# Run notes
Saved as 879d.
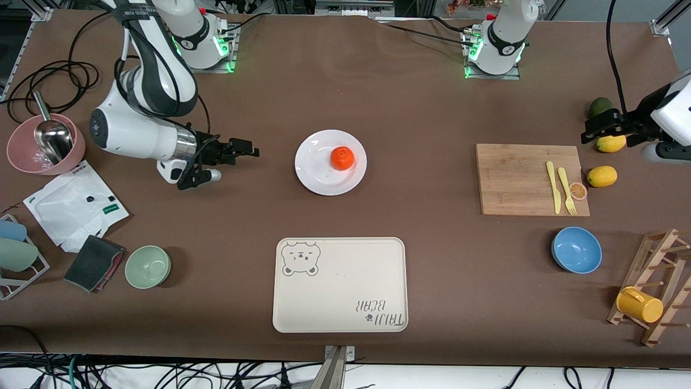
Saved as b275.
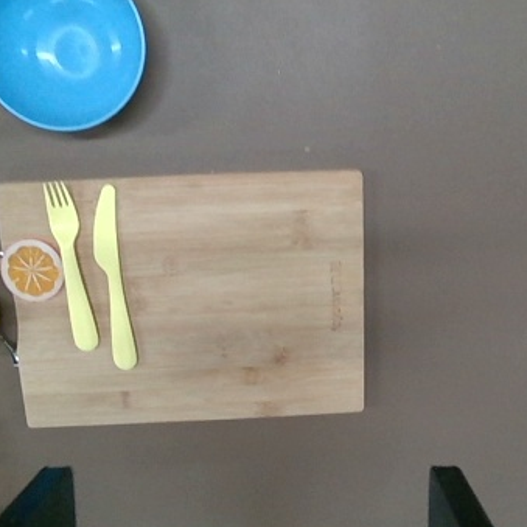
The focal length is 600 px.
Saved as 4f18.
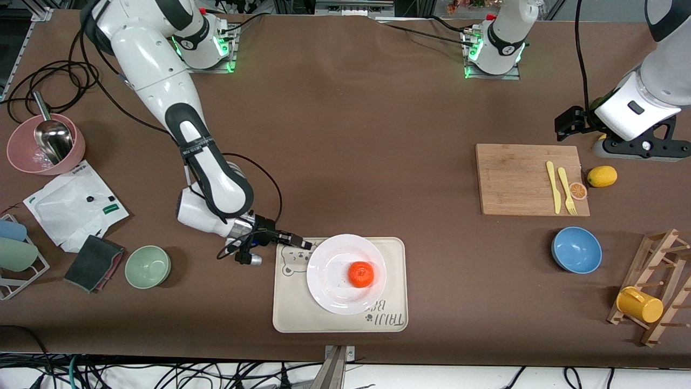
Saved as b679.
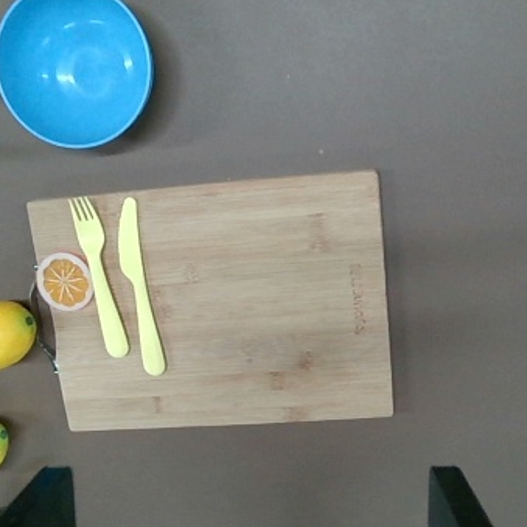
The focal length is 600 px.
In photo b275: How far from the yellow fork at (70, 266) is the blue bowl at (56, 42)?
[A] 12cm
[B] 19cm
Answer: B
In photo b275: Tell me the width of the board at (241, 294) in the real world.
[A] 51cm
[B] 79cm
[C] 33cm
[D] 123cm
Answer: C
